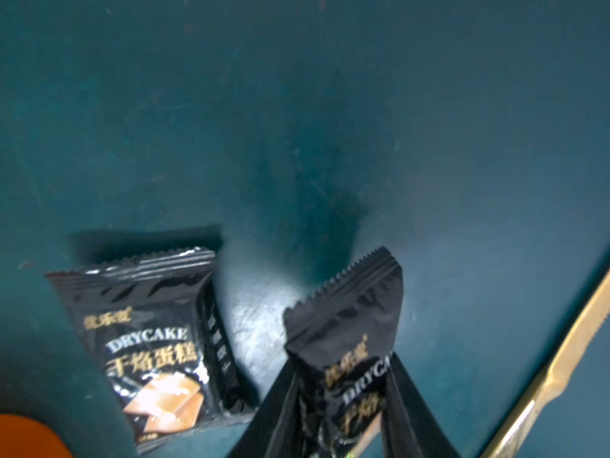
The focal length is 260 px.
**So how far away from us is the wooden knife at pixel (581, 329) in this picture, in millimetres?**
132

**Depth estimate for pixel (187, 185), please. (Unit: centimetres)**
10.4

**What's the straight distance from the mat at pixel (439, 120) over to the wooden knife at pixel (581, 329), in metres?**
0.146

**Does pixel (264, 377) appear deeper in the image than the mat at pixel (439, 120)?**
yes

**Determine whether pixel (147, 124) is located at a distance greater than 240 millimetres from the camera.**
no

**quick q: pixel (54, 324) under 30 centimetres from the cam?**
yes

